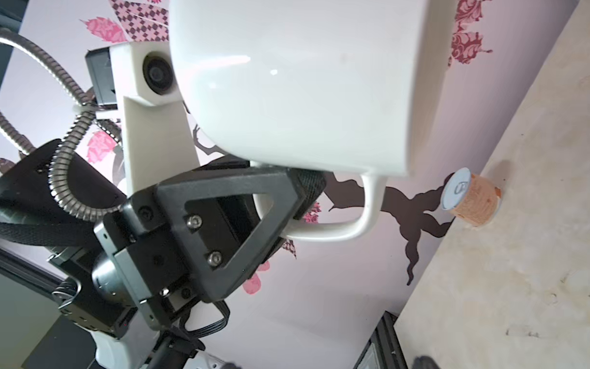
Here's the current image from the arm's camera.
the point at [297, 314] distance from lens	0.741 metres
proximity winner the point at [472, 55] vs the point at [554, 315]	the point at [554, 315]
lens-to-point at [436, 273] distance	0.579 metres
